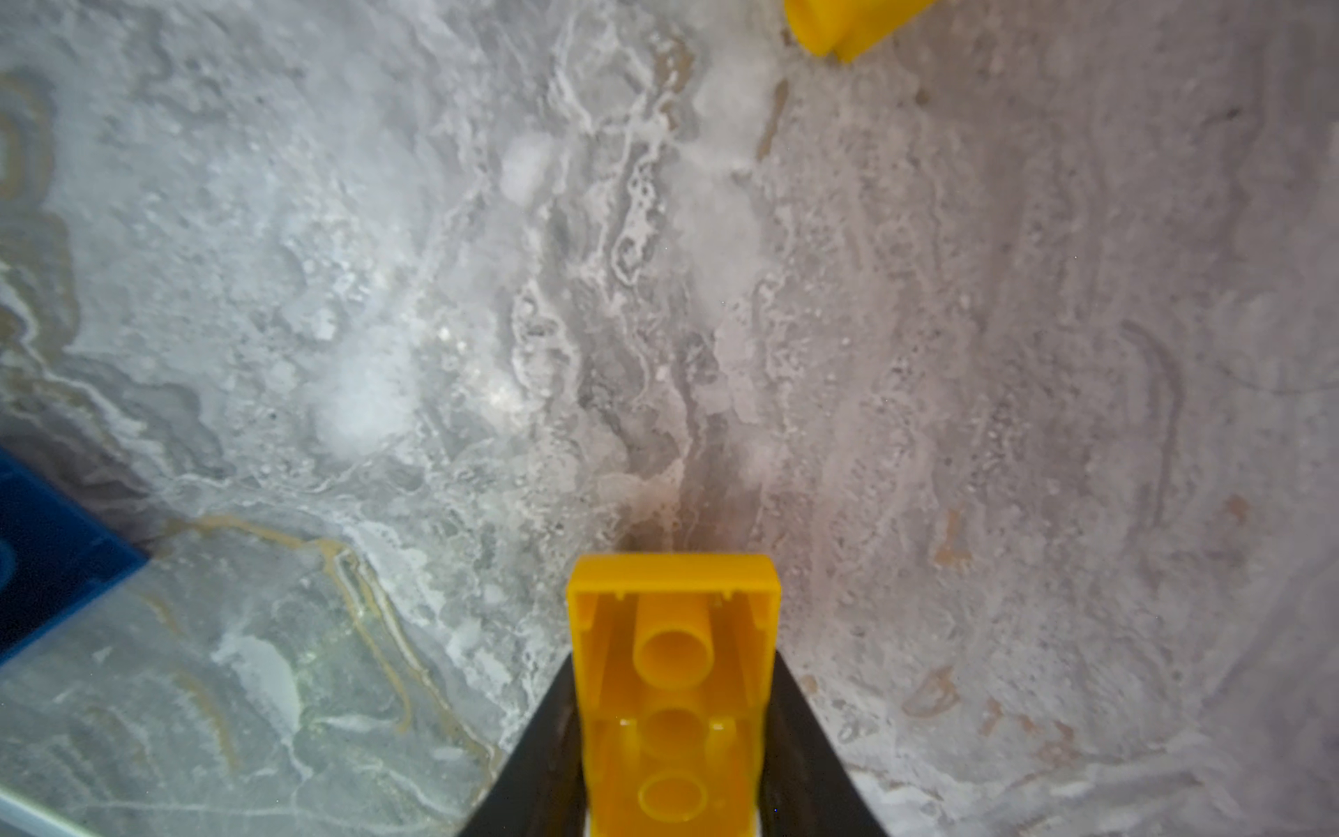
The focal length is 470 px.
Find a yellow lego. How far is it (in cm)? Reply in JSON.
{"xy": [671, 620], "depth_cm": 7.2}
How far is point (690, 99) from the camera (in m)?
0.070
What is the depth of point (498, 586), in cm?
9.9
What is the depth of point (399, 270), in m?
0.076
